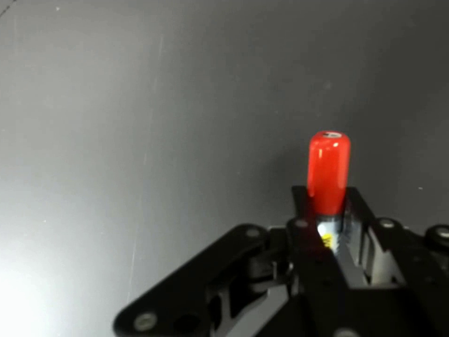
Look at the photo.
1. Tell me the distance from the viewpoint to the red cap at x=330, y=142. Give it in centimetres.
15.7
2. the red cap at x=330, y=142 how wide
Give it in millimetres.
18
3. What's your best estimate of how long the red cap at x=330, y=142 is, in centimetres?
4.0
